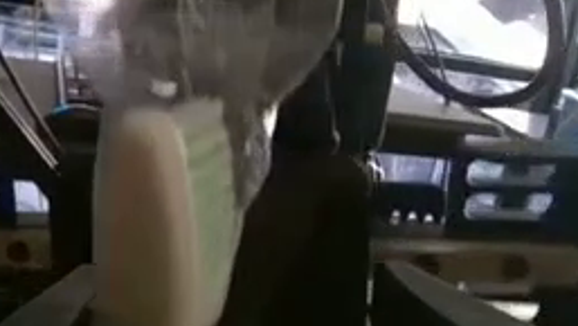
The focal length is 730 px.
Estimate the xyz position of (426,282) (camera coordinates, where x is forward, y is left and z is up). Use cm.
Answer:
(9.9, -1.8, -1.6)

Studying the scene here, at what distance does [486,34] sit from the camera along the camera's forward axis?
139.82 inches

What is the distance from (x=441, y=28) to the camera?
3548 mm

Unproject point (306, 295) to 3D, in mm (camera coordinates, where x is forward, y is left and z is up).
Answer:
(157, -3, -28)

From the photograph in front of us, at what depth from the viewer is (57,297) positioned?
0.09 meters

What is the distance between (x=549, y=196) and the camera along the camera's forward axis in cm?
17.8

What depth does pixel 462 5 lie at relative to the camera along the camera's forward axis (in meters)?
3.53

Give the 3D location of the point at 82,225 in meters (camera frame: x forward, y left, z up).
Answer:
(0.162, 0.048, -0.014)

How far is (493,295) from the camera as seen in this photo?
0.18 metres

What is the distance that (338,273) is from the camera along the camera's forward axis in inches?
6.18

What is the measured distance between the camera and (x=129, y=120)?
0.08 meters

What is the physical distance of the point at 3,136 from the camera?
0.56m
